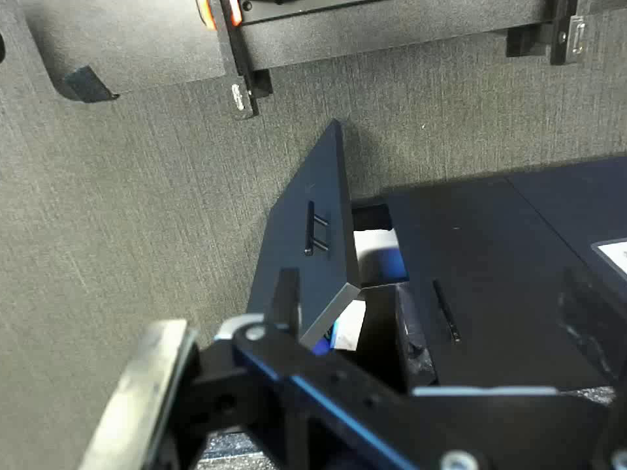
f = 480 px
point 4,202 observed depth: 1422 mm.
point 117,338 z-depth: 1658 mm.
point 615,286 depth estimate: 755 mm.
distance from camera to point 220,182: 1375 mm.
